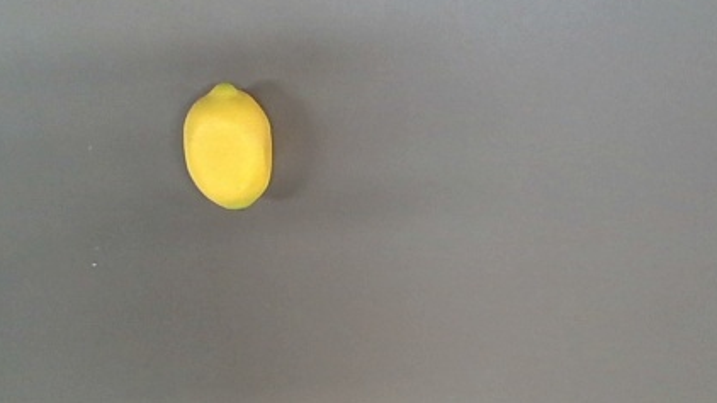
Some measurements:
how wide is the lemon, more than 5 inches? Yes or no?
No
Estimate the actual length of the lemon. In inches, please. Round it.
3 inches end to end.
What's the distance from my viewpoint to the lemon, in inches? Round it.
The lemon sits about 18 inches away.
